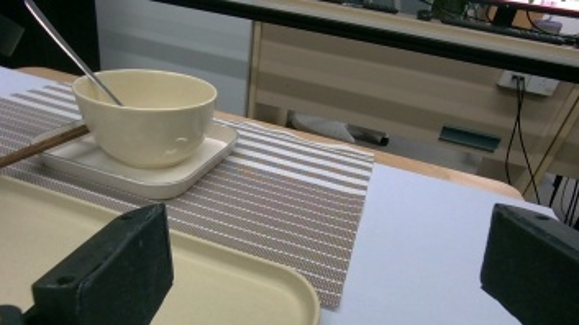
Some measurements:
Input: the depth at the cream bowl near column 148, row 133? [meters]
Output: It's roughly 0.285 m from the lens.
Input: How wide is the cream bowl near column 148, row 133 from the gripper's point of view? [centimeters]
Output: Around 10.1 cm across.
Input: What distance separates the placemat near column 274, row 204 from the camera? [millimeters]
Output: The camera is 311 mm from the placemat near column 274, row 204.
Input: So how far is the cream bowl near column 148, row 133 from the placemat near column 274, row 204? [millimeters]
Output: Approximately 118 mm.
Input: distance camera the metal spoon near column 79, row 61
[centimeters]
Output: Approximately 32.1 cm.
